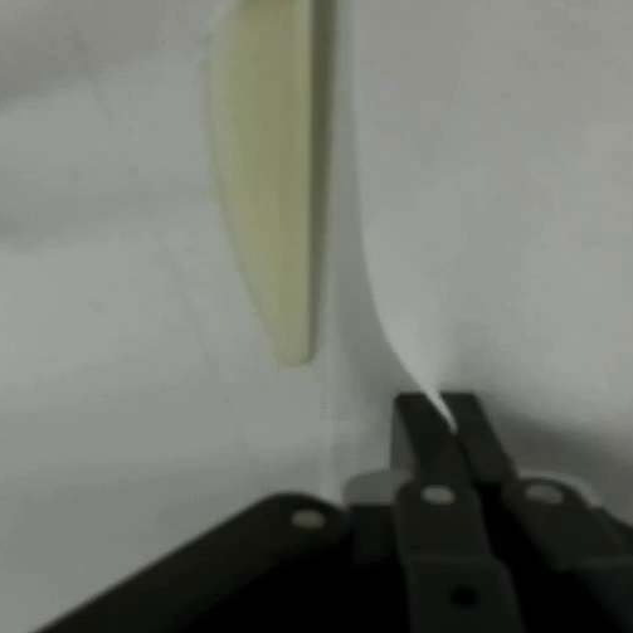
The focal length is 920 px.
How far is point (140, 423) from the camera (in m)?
0.195
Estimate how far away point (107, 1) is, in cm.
15.2
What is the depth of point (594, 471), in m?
0.168
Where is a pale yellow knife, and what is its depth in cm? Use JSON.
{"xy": [262, 45], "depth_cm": 14.8}
